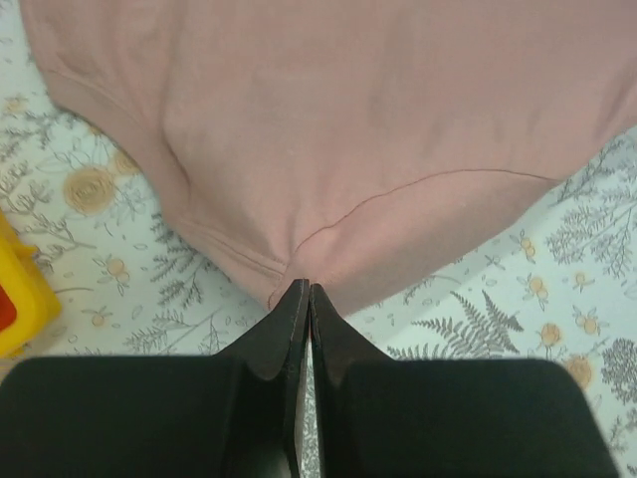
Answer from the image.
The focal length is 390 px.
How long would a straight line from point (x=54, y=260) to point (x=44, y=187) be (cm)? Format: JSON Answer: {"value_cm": 5.8}
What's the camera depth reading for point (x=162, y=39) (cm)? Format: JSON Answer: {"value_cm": 31.7}
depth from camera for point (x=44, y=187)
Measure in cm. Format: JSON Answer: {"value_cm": 30.3}
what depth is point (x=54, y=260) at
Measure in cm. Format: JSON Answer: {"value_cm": 29.8}
